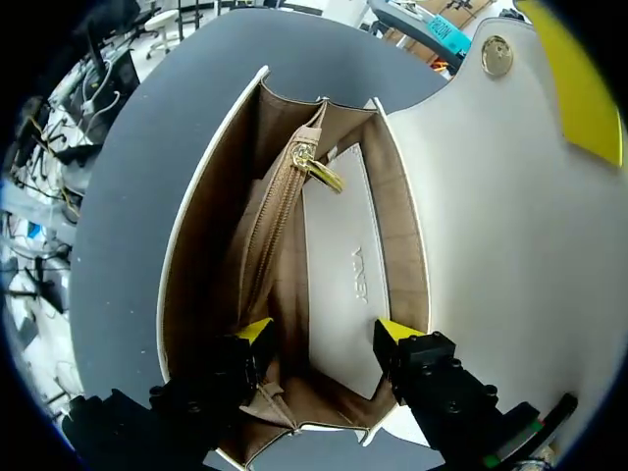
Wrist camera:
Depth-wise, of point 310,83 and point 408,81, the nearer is point 310,83.
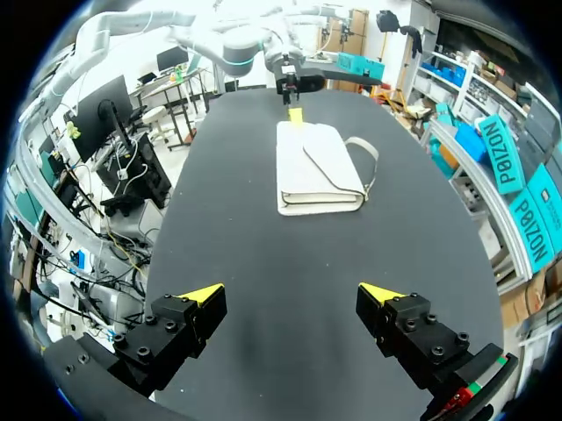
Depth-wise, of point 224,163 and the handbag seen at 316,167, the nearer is the handbag seen at 316,167.
